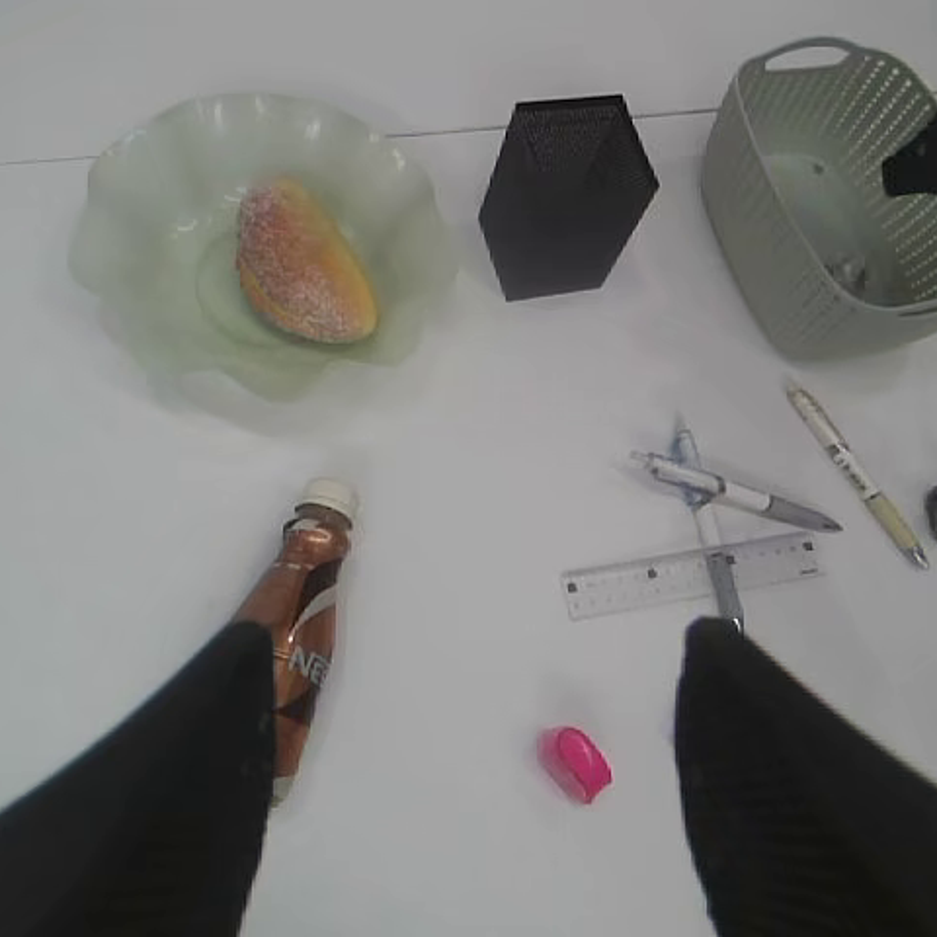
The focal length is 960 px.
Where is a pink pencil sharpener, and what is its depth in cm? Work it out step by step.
Position in the image: (569, 752)
Edge pixels: (544, 732), (602, 790)
Apparent size = sqrt((602 - 544)^2 + (790 - 732)^2) = 82 px
Physical size: about 4.1 cm
Distance from the camera = focal length * physical size / apparent size = 960 * 4.1 / 82 = 48.0 cm
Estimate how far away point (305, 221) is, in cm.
56.4
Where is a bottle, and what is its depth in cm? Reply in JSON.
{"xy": [291, 600], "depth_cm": 48.1}
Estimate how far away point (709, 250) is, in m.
0.698
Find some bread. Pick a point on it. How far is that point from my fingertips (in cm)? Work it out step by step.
Where the fingertips would meet: at (479, 689), depth: about 12.0 cm
Bread: at (299, 272), depth: about 55.2 cm
Ahead = object depth - fingertip depth = 55.2 - 12.0 = 43.2 cm
Right of the fingertips: about -9.5 cm
Down from the fingertips: about -12.6 cm
Distance = sqrt(ahead^2 + right^2 + down^2) = sqrt(43.2^2 + (-9.5)^2 + (-12.6)^2) = 46.0 cm
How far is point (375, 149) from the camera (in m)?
0.619
